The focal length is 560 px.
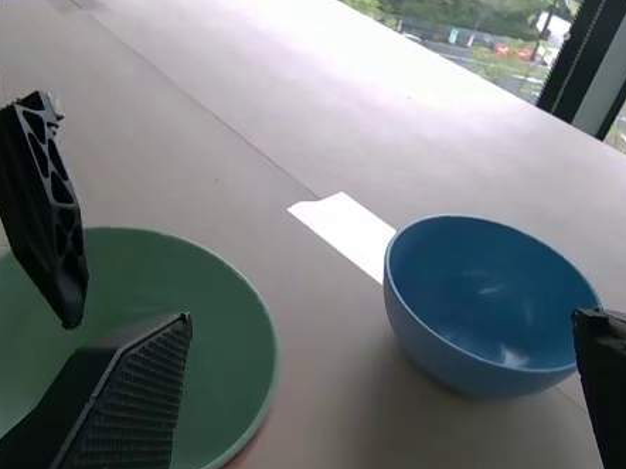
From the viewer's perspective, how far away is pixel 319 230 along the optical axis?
423 mm

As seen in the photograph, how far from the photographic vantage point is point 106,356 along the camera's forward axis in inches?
2.91

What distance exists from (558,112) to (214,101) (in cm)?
59.5

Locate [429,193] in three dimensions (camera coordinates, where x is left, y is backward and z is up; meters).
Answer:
(-0.102, -0.492, 0.035)

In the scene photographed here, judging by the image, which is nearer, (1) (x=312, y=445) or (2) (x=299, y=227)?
(1) (x=312, y=445)

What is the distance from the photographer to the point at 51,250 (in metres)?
0.19

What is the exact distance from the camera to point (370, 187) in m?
0.48

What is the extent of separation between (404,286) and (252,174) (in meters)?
0.18

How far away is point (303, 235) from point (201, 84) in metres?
0.25

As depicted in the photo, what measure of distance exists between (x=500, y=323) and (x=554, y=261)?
0.05m

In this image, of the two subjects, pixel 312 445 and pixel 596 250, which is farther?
pixel 596 250

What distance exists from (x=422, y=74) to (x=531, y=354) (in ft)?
1.53

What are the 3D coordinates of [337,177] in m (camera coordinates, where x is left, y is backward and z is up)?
(-0.022, -0.484, 0.048)

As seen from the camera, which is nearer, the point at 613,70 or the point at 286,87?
the point at 286,87

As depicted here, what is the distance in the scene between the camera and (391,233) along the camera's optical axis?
435 millimetres

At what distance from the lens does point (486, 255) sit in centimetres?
36.7

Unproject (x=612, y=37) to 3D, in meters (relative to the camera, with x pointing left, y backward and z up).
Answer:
(-0.444, -0.832, 0.291)

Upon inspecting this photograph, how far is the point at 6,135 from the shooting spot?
0.18 m

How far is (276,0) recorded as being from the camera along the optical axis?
83.1 centimetres

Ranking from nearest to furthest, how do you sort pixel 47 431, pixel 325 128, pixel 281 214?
pixel 47 431, pixel 281 214, pixel 325 128

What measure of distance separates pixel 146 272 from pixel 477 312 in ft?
0.69

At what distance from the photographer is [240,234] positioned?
1.319 feet

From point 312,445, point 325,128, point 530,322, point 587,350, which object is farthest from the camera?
point 325,128
